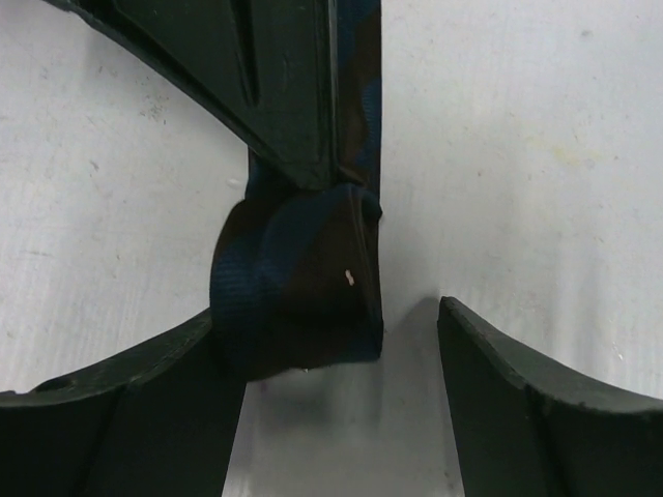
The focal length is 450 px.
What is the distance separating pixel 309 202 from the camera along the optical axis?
0.393ft

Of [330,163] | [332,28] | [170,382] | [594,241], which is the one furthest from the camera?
[594,241]

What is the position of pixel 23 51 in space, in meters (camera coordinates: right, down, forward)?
(-0.115, -0.074, 0.176)

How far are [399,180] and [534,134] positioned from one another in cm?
5.5

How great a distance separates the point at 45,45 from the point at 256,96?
0.107 meters

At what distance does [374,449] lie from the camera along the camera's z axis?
14.6 centimetres

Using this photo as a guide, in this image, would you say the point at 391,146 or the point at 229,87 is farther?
the point at 391,146

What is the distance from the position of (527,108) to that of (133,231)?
0.499 feet

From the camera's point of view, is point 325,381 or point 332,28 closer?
point 332,28

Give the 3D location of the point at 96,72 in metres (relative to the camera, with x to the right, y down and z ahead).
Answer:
(-0.087, -0.066, 0.173)

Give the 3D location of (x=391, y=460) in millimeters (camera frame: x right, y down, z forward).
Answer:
(20, 70, 145)

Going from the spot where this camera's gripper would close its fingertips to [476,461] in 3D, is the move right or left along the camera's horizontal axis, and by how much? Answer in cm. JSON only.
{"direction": "right", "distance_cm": 2.7}

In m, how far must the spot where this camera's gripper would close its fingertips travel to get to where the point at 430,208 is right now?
0.047

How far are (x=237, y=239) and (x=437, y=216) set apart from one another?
0.077 m

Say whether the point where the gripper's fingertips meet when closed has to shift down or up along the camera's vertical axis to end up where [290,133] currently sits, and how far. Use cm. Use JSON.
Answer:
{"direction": "up", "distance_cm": 5.2}

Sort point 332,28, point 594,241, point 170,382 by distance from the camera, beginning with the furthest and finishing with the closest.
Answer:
point 594,241 > point 332,28 > point 170,382

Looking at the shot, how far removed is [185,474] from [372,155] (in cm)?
11.7

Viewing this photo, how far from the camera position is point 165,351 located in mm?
94

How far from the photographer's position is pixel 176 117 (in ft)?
0.554

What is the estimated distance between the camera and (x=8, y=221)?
0.163m

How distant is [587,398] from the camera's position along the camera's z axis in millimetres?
64

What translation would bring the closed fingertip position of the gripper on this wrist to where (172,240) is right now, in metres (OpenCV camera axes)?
(-0.060, -0.021, 0.011)

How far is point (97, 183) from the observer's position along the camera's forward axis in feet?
0.541

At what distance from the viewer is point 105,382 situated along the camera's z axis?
0.251 feet

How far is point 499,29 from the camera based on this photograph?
17.3 cm

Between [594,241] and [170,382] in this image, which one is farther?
[594,241]

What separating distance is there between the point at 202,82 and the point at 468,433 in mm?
113
